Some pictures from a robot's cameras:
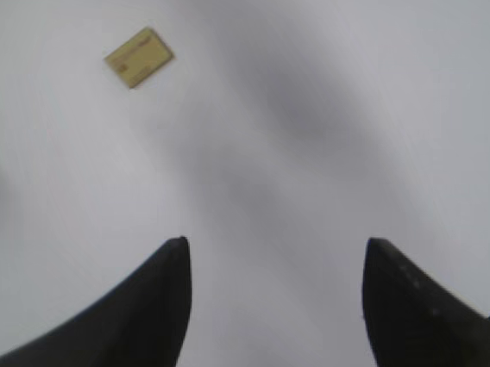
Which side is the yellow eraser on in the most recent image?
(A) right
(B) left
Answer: (B) left
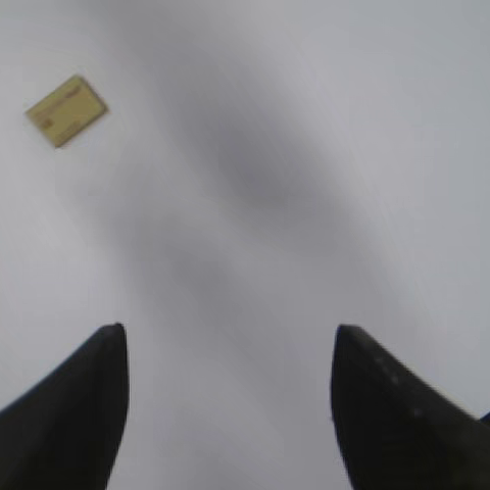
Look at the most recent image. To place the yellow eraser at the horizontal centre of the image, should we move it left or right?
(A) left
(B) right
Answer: (B) right
